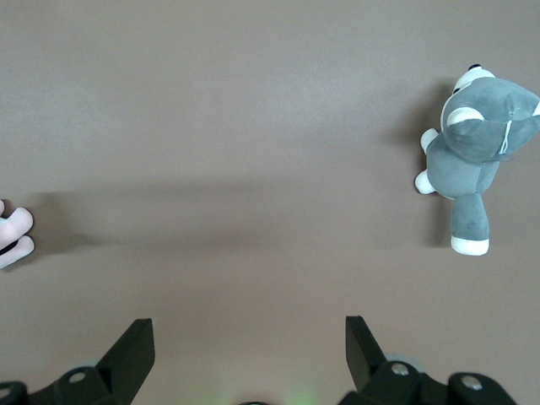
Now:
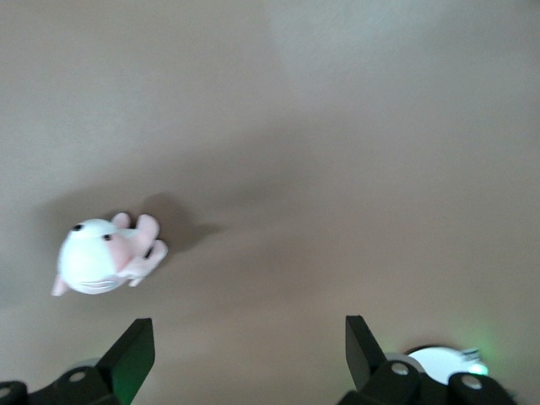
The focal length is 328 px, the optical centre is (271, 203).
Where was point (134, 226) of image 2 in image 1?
[6, 216]
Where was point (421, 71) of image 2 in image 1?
[296, 161]
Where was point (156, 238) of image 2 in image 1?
[24, 234]
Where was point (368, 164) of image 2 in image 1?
[240, 221]
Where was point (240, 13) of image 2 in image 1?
[167, 68]
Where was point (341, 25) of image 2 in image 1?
[244, 106]
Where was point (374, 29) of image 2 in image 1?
[268, 118]
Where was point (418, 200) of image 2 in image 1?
[274, 264]
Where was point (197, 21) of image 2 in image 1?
[130, 60]
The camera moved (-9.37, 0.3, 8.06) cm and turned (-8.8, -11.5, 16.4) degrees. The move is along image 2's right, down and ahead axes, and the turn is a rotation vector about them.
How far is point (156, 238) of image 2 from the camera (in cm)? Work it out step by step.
In image 1: (24, 234)
Lens distortion: small
Corrected for the turn = (24, 234) rotated by (8.8, 11.5, -16.4) degrees = (126, 235)
Parallax in x = 126 - 156 = -30 px
Pixels from centre = 126 - 271 = -145 px
Depth = (focal length × move right - pixels from centre × move ahead) / parallax = (328 × (-9.37) - (-145) × 8.06) / (-30) = (-3073.36 - (-1168.7)) / (-30) = -1904.66 / (-30) = 63.5 cm
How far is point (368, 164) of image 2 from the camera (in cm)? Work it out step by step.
In image 1: (240, 221)
Lens distortion: small
Corrected for the turn = (240, 221) rotated by (8.8, 11.5, -16.4) degrees = (304, 170)
Parallax in x = 304 - 368 = -64 px
Pixels from centre = 304 - 271 = 33 px
Depth = (focal length × move right - pixels from centre × move ahead) / parallax = (328 × (-9.37) - 33 × 8.06) / (-64) = (-3073.36 - 265.98) / (-64) = -3339.34 / (-64) = 52.2 cm
